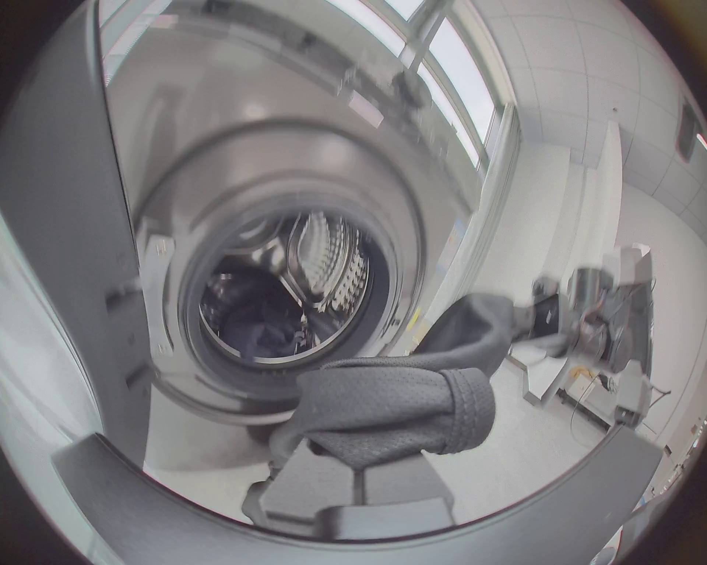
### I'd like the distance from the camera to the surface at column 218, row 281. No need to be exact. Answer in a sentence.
The depth of the surface at column 218, row 281 is 42 cm.

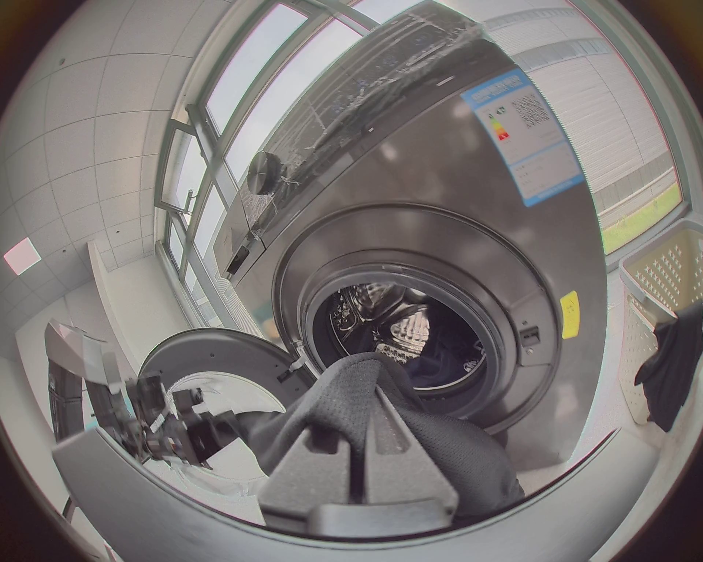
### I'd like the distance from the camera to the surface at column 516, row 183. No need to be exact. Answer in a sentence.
The depth of the surface at column 516, row 183 is 11 cm.

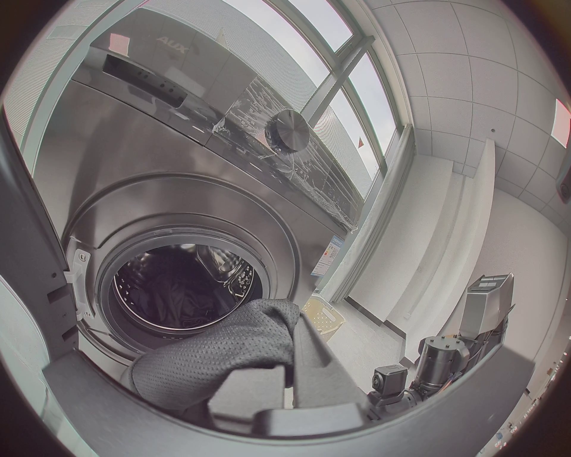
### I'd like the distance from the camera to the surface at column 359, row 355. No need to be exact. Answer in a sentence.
The depth of the surface at column 359, row 355 is 99 cm.

